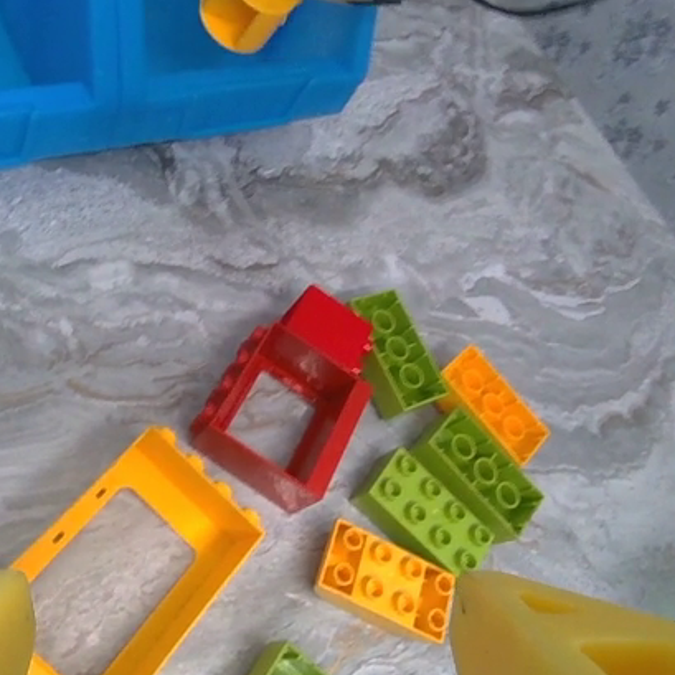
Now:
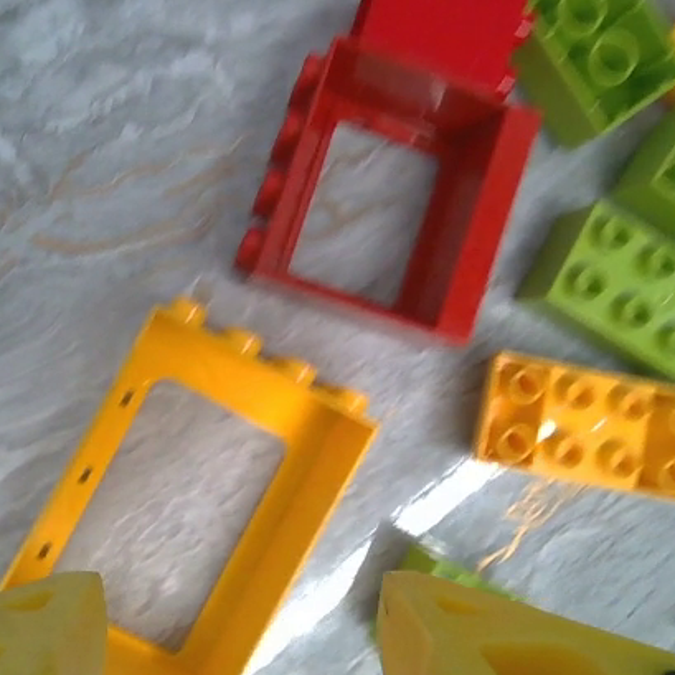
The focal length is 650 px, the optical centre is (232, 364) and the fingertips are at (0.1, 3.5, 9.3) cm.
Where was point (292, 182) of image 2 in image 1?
[236, 389]
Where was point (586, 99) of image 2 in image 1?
[397, 390]
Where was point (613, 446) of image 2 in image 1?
[401, 593]
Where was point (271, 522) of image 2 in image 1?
[175, 604]
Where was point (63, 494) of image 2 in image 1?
[39, 546]
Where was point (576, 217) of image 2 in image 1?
[388, 454]
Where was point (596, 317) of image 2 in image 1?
[396, 512]
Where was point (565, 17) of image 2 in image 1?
[389, 350]
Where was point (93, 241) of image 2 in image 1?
[104, 393]
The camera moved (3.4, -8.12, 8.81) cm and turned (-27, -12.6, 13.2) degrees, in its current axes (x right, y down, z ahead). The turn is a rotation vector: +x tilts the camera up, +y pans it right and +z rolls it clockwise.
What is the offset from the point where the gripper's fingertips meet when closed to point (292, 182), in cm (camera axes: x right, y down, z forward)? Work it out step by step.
Match in image 1: (236, 389)
Lens distortion: small
Corrected for the turn = (236, 389) rotated by (27, 12.6, -13.2) degrees = (358, 41)
Disparity in y = 41 - 182 = -141 px
Pixels from centre = 41 - 364 = -323 px
Depth = (focal length * move down - pixels from centre * move ahead) / disparity = (650 * (-8.12) - (-323) * 8.81) / (-141) = (-5278 - (-2845.63)) / (-141) = -2432.37 / (-141) = 17.3 cm
Right of the camera = (x - centre x) * depth / focal length = (292 - 232) * 17.3 / 650 = 1.6 cm
Down from the camera = (y - centre y) * depth / focal length = (182 - 364) * 17.3 / 650 = -4.8 cm
Offset = (right, down, depth) - fingertips = (1.6, -4.8, 17.3) - (0.1, 3.5, 9.3) = (1.5, -8.3, 8.0) cm
Would closing now pinch that exact spot? no
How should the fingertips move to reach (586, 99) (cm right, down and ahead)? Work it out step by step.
Match in image 1: (397, 390)
Lens distortion: small
Corrected for the turn = (397, 390) rotated by (27, 12.6, -13.2) degrees = (555, -16)
Disparity in y = -16 - 99 = -115 px
Pixels from centre = -16 - 364 = -380 px
Depth = (focal length * move down - pixels from centre * move ahead) / disparity = (650 * (-8.12) - (-380) * 8.81) / (-115) = (-5278 - (-3347.8)) / (-115) = -1930.2 / (-115) = 16.8 cm
Right of the camera ≈ 9.3 cm
Down from the camera ≈ -6.9 cm
Offset = (right, down, depth) - fingertips = (9.3, -6.9, 16.8) - (0.1, 3.5, 9.3) = (9.2, -10.4, 7.5) cm
Would closing now pinch that exact spot? no
